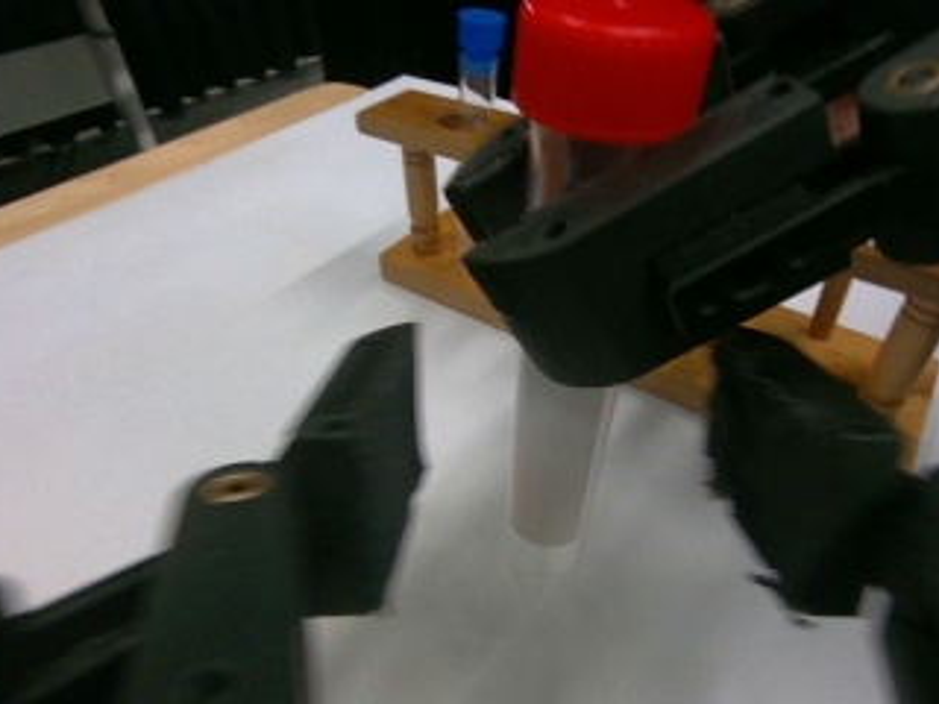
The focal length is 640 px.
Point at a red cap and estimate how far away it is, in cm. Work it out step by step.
Location: (614, 54)
Endpoints: (514, 71), (705, 71)
Span in the image = 705 - 514 = 191 px
Physical span ≈ 1.7 cm
Distance = focal length * physical span / span in the image = 640 * 1.7 / 191 = 5.7 cm
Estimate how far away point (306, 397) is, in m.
0.261
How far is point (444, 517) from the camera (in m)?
0.217
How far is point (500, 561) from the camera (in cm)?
20.5
